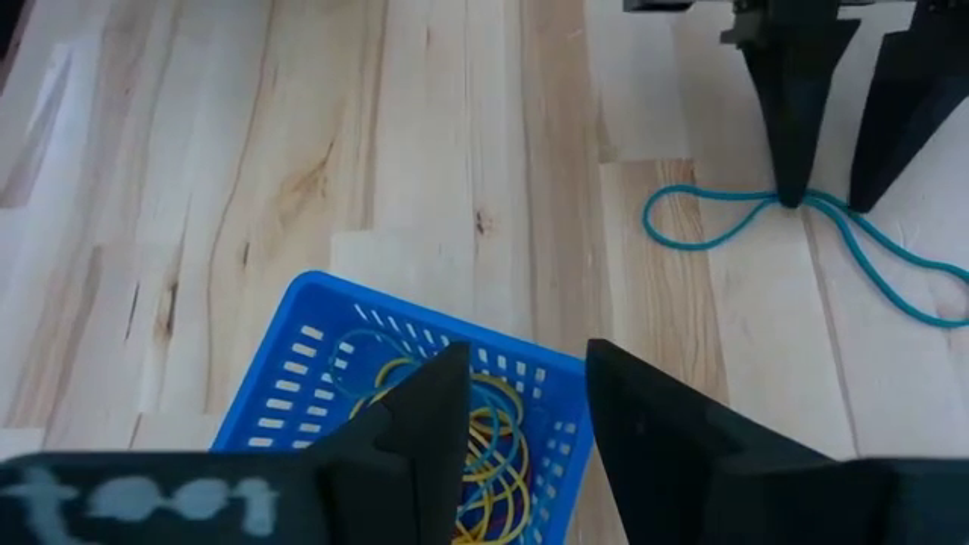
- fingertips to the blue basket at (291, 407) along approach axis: 61 mm
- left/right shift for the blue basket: 85 mm to the left
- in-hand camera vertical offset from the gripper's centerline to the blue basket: 55 mm down
